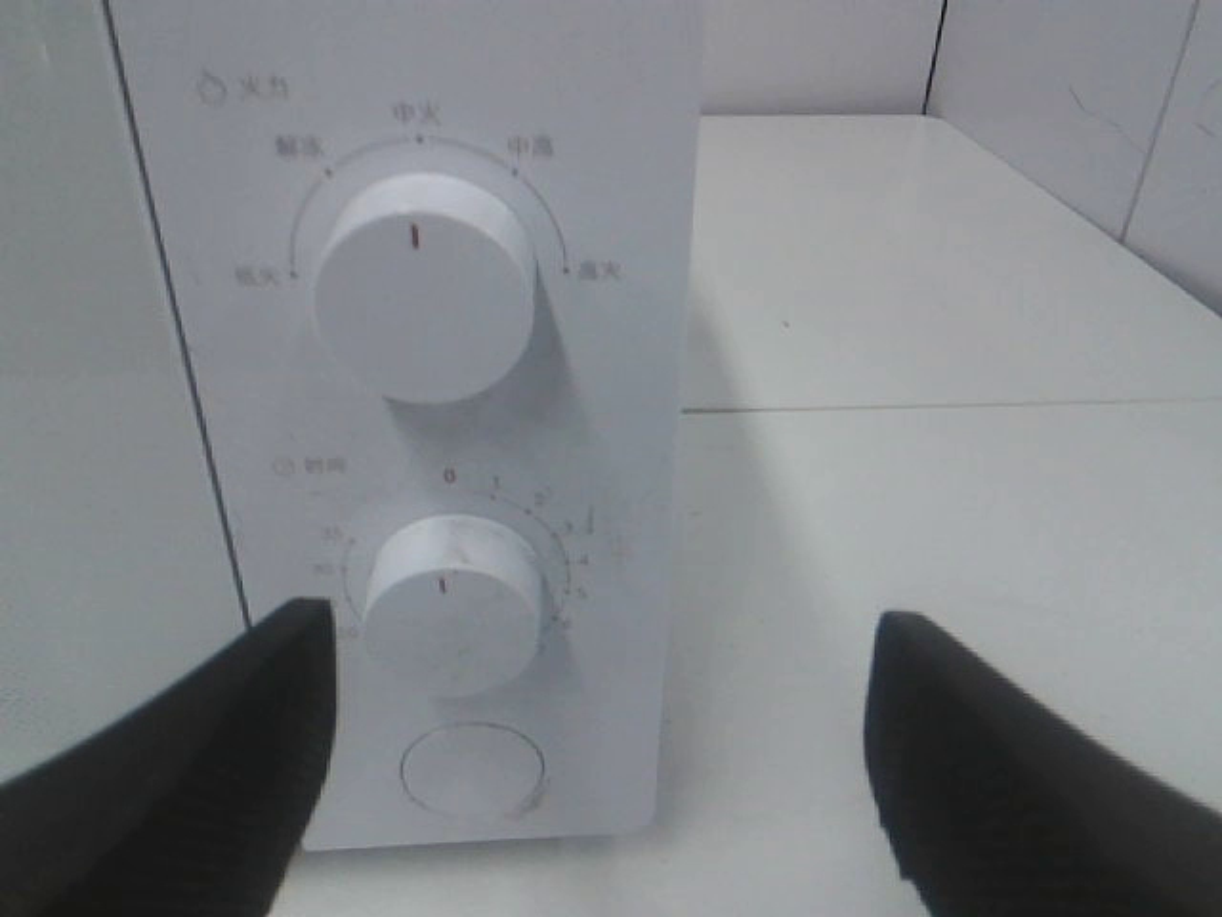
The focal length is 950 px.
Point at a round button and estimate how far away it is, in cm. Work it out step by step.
Position in the image: (472, 768)
Edges: (401, 771), (543, 771)
Size in pixels = 543 - 401 = 142 px
Physical size: about 3.5 cm
Distance = focal length * physical size / size in pixels = 950 * 3.5 / 142 = 23.4 cm
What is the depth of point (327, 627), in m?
0.11
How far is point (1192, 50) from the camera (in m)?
0.62
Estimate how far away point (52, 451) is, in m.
0.19
